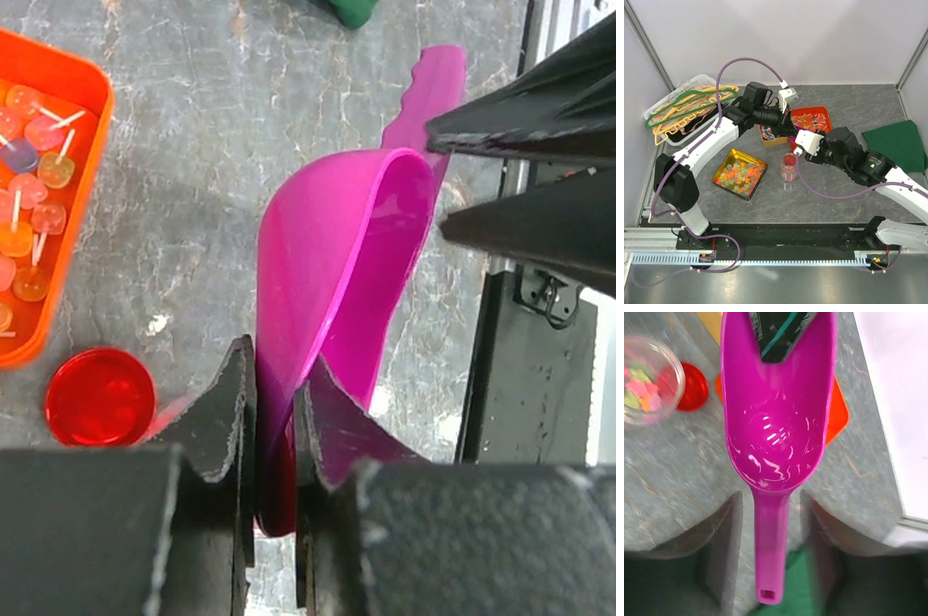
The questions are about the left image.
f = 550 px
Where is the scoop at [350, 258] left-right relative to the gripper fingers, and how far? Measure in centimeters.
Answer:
Right: 1.6 cm.
